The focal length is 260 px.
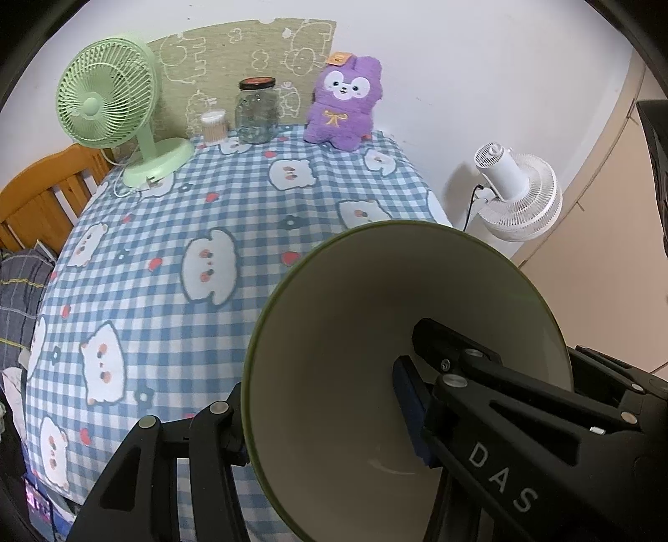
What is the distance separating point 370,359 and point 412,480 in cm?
6.6

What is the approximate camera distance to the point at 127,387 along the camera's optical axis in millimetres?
194

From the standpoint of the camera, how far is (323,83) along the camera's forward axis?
1.263 feet

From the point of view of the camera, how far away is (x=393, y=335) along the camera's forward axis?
122 mm

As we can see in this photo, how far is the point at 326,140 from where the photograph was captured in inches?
18.22

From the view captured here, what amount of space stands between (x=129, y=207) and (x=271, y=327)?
460mm

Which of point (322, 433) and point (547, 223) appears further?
point (547, 223)

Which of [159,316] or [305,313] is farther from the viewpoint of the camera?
[159,316]

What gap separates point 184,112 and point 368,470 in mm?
683

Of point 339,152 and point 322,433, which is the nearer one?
point 322,433

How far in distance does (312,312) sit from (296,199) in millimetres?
313

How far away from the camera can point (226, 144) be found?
0.443 meters

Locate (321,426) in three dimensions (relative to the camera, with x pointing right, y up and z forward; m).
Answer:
(-0.006, -0.056, 0.096)

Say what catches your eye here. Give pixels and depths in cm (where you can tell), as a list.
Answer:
- small swab tub (214, 124): 39.8 cm
- glass jar (256, 111)
- purple plush toy (344, 104): 39.6 cm
- green desk fan (109, 91)
- checked tablecloth (166, 249): 29.1 cm

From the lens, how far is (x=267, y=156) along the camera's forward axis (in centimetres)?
42.9

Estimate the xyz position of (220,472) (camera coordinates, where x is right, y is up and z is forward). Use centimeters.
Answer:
(-3.0, -4.6, 4.8)

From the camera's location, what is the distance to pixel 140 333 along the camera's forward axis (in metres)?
0.229

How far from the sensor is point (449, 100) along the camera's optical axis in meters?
0.482
